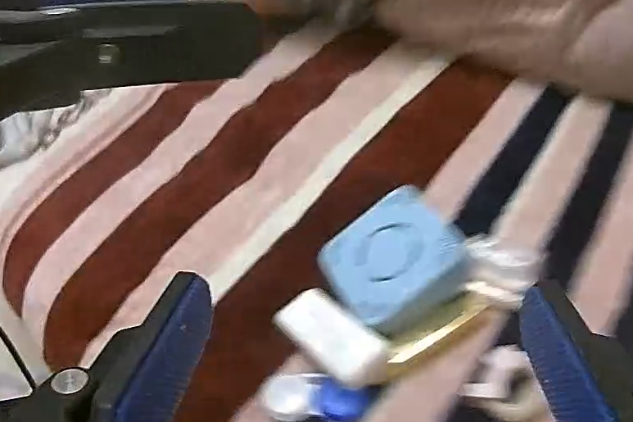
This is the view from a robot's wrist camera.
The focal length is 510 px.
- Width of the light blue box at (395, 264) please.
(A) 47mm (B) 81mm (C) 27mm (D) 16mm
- B
